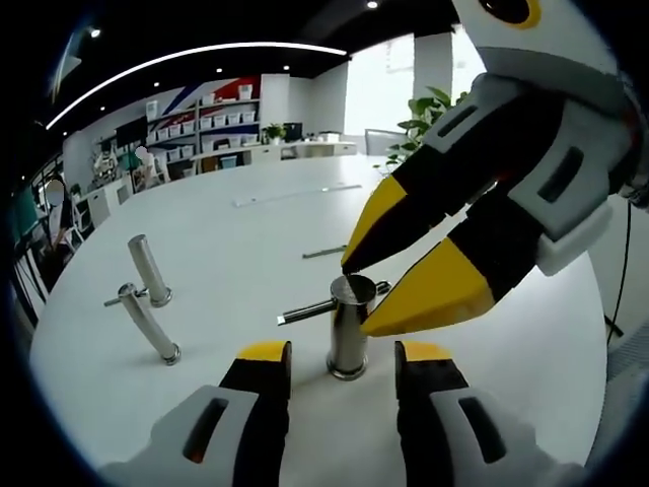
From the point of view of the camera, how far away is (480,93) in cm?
6.4

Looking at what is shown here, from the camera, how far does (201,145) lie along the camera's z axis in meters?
3.689

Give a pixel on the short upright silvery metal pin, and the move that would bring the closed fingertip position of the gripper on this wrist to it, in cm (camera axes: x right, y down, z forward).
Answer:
(348, 322), offset (0.1, -2.6, -2.6)

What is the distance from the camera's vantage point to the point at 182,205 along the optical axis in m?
0.394

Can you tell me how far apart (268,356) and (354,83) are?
4773mm

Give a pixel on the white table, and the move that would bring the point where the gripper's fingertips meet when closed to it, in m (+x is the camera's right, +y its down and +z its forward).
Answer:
(232, 264), offset (-0.117, -0.042, 0.096)

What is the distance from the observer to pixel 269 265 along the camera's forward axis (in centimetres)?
21.2

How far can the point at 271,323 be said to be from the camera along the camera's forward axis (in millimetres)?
148

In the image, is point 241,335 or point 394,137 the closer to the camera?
point 241,335

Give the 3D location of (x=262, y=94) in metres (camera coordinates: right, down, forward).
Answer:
(-1.849, -3.736, 3.997)

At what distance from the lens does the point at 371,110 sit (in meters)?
3.291

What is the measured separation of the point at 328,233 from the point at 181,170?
5.152 meters

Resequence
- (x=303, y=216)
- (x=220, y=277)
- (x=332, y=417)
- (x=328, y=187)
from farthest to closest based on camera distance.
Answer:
1. (x=328, y=187)
2. (x=303, y=216)
3. (x=220, y=277)
4. (x=332, y=417)

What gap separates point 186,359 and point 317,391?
0.311 feet

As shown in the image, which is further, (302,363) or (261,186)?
(261,186)

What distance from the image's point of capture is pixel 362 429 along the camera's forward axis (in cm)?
8.3

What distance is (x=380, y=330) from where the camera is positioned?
0.073 meters

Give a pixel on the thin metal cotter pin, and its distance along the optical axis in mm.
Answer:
(309,312), 84 mm

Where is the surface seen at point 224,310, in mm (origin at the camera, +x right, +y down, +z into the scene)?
(-93, 51, 153)

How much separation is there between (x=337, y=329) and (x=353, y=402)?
5.0 cm
